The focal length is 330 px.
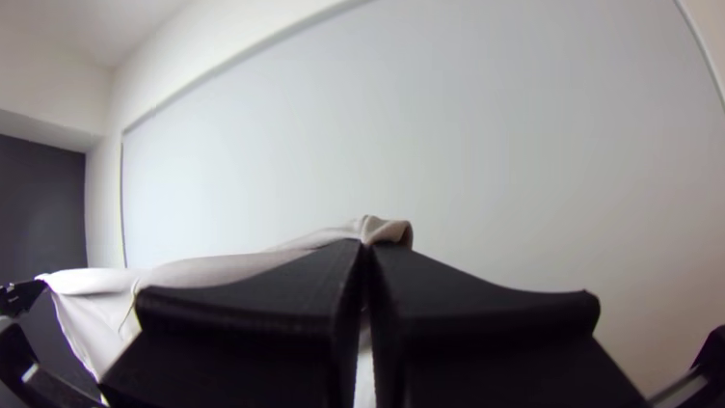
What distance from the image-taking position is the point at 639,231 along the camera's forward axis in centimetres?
42.3

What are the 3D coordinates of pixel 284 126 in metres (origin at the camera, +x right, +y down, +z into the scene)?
(-0.171, -0.166, 0.699)

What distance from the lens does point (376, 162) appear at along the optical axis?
611 millimetres

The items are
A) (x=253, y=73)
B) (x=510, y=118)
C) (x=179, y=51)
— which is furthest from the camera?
(x=179, y=51)

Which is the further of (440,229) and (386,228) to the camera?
(440,229)

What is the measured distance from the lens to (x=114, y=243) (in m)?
1.063

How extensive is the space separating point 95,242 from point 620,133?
1863 millimetres

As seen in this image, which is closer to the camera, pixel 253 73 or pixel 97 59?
pixel 253 73

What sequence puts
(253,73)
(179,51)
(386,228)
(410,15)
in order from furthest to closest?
1. (179,51)
2. (253,73)
3. (410,15)
4. (386,228)

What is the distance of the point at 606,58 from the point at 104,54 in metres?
1.801

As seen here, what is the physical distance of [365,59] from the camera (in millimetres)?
623

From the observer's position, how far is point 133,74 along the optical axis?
1.060 meters

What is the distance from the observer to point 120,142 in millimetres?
1071

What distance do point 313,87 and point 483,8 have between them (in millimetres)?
391

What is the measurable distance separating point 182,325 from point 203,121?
3.008 ft

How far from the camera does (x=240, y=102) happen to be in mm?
761

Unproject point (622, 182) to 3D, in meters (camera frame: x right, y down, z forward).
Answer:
(0.439, -0.018, 0.436)

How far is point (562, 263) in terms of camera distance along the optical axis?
0.482 meters

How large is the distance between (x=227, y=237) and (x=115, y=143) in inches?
33.27

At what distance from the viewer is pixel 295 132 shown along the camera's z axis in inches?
27.05

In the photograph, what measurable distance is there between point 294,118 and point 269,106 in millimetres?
85

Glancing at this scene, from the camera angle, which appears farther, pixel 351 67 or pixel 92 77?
pixel 92 77

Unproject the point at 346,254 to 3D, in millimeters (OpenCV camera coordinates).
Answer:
(-4, 13, 85)
